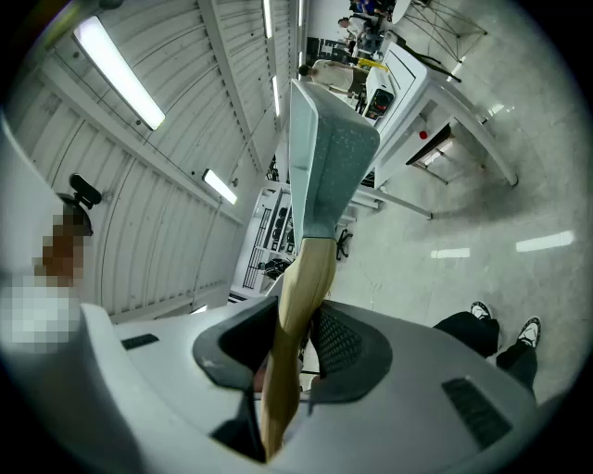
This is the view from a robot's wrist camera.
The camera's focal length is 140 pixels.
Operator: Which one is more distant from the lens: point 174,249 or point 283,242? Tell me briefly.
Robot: Point 283,242 is the more distant one.
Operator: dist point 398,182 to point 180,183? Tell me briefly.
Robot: Around 2.9m.
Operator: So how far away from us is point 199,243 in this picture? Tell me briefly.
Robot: 2.6m, roughly.
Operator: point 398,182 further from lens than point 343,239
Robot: Nope
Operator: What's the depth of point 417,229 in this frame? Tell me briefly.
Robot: It's 1.0m away.
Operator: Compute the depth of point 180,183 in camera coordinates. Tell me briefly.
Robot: Somewhere near 1.5m.
